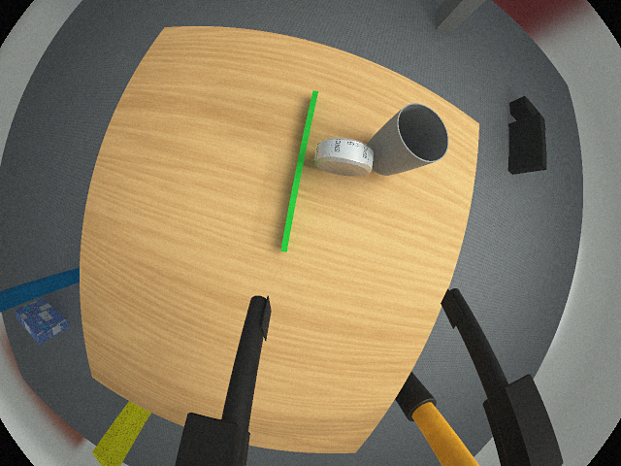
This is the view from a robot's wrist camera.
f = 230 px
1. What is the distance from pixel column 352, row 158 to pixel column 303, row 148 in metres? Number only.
0.091
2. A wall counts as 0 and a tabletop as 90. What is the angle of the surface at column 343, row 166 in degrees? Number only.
1
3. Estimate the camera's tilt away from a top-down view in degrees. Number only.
7
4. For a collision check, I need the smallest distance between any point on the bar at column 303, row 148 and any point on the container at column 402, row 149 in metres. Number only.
0.098
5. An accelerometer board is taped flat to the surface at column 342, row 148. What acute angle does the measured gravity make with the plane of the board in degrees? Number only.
72
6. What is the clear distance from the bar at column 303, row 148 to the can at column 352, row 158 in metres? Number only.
0.017
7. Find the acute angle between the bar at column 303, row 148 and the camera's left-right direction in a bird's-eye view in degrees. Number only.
79
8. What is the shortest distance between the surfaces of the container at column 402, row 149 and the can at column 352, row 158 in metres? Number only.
0.006
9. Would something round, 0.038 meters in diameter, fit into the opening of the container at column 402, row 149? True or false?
True
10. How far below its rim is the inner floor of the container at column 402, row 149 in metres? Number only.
0.126
